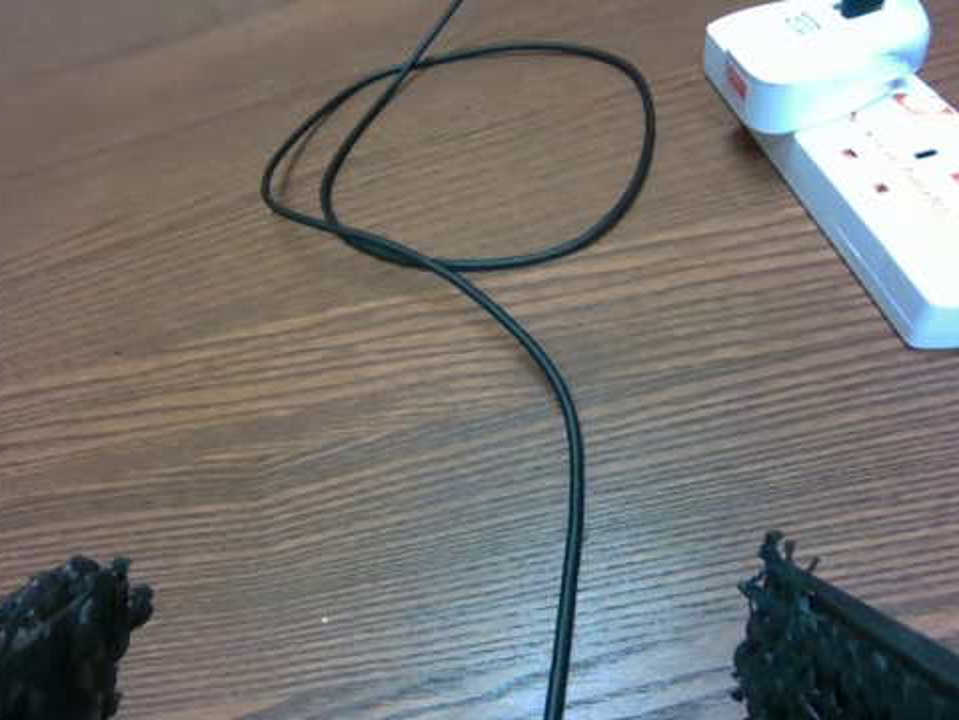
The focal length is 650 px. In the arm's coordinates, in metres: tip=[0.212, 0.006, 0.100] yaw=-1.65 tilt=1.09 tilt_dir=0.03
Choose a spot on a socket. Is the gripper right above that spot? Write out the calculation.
Socket: pixel (900, 191)
Where the gripper would land: (529, 716)
Offset right in the image ≈ 0.149 m
Offset up in the image ≈ 0.159 m
Image right, in the arm's axes = (cos(yaw), sin(yaw)) = (cos(-1.65), sin(-1.65)) = (-0.079, -0.997)
Image up, in the arm's axes = (-sin(yaw), cos(yaw)) = (0.997, -0.079)
Move = offset right * image right + offset up * image up = 0.149 * (-0.079, -0.997) + 0.159 * (0.997, -0.079) = (0.147, -0.161) m
Target = tip + move = (0.212, 0.006) + (0.147, -0.161) = (0.359, -0.155) m
Length of the move = sqrt(0.147^2 + (-0.161)^2) = 0.218 m
Lined up (within 0.02 m)? 0.218 >= 0.02, so no
